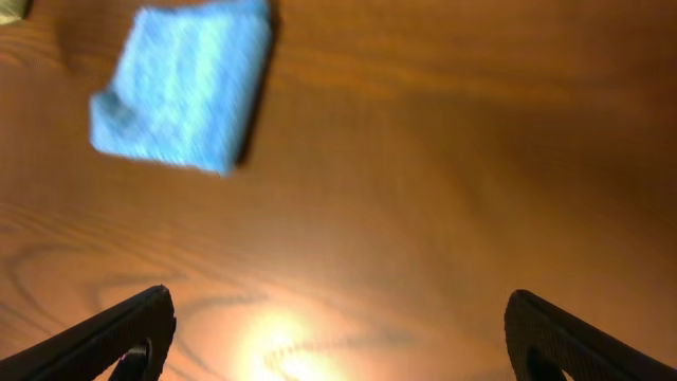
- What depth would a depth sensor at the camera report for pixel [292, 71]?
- 301 mm
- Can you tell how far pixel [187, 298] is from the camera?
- 292 mm
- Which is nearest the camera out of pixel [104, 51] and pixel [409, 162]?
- Pixel [409, 162]
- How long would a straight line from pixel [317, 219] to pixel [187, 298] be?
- 133 mm
